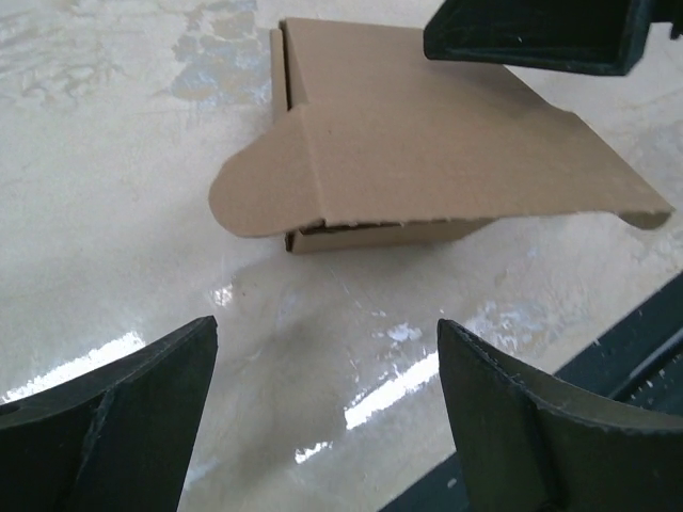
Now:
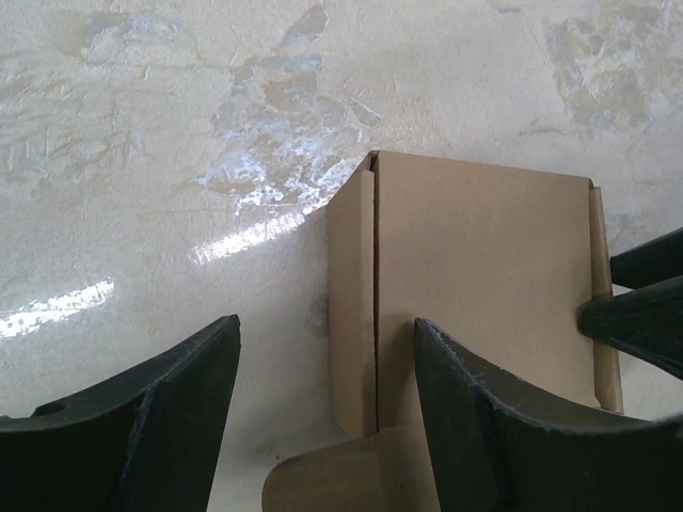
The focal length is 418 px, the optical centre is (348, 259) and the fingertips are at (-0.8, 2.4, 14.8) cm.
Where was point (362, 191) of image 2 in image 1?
[273, 41]
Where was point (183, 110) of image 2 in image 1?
[150, 43]
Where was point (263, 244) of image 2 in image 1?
[220, 134]
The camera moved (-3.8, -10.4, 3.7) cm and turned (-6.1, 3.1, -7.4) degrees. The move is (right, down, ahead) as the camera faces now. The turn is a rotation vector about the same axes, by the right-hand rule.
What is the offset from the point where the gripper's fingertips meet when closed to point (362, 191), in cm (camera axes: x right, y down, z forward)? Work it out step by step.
Match in image 1: (273, 41)
Lens distortion: small
With the camera's turn undone = (273, 41) rotated by (6.1, -3.1, 7.4) degrees = (278, -32)
Disparity in y = -32 - 191 = -223 px
Pixels from centre = -32 - 259 = -291 px
Depth = (focal length · move down - pixels from centre · move ahead) / disparity = (418 · (-10.4) - (-291) · 3.7) / (-223) = (-4347.2 - (-1076.7)) / (-223) = -3270.5 / (-223) = 14.7 cm
Right of the camera = (x - centre x) · depth / focal length = (362 - 348) · 14.7 / 418 = 0.5 cm
Down from the camera = (y - centre y) · depth / focal length = (191 - 259) · 14.7 / 418 = -2.4 cm
Offset = (right, down, depth) - fingertips = (0.5, -2.4, 14.7) - (-0.8, 2.4, 14.8) = (1.3, -4.8, -0.1) cm
Between the fingers? no
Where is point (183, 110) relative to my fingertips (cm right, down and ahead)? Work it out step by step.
Match in image 1: (150, 43)
Lens distortion: small
With the camera's turn undone = (150, 43) rotated by (6.1, -3.1, 7.4) degrees = (142, -52)
Disparity in y = -52 - 110 = -162 px
Pixels from centre = -52 - 259 = -311 px
Depth = (focal length · move down - pixels from centre · move ahead) / disparity = (418 · (-10.4) - (-311) · 3.7) / (-162) = (-4347.2 - (-1150.7)) / (-162) = -3196.5 / (-162) = 19.7 cm
Right of the camera = (x - centre x) · depth / focal length = (183 - 348) · 19.7 / 418 = -7.8 cm
Down from the camera = (y - centre y) · depth / focal length = (110 - 259) · 19.7 / 418 = -7.0 cm
Offset = (right, down, depth) - fingertips = (-7.8, -7.0, 19.7) - (-0.8, 2.4, 14.8) = (-7.0, -9.4, 4.9) cm
Between the fingers? no
